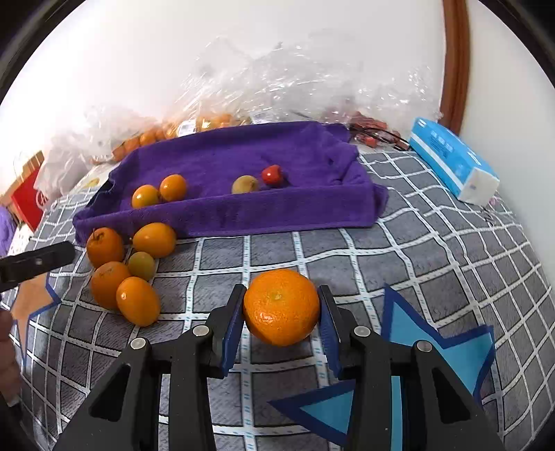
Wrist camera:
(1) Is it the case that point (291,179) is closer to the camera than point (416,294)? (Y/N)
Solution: N
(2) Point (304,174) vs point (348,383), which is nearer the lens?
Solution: Point (348,383)
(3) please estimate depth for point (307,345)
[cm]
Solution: Roughly 11.4 cm
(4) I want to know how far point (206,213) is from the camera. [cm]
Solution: Roughly 17.0 cm
